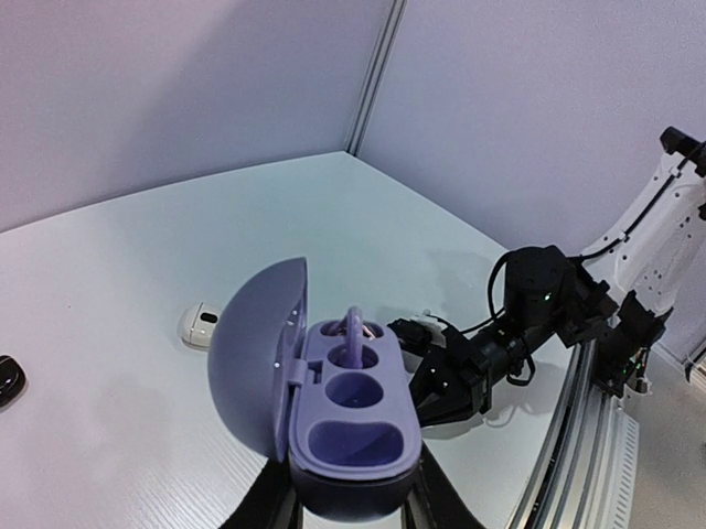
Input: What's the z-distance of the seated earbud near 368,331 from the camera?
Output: 0.10 m.
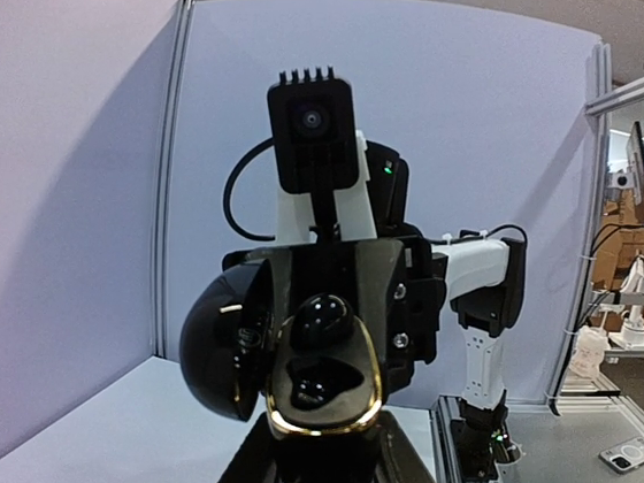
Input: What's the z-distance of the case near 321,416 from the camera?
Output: 0.07 m.
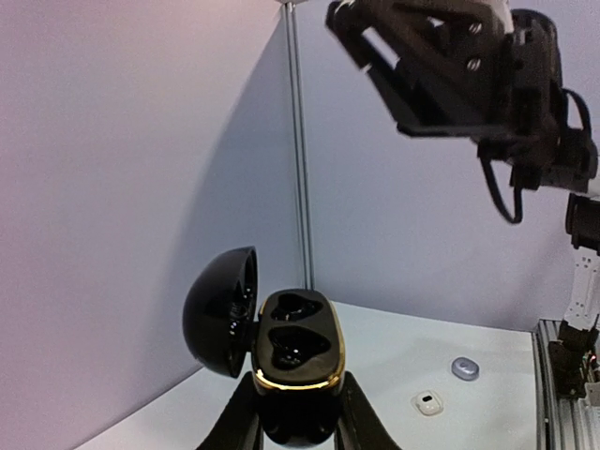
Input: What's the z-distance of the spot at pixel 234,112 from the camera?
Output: 0.72 m.
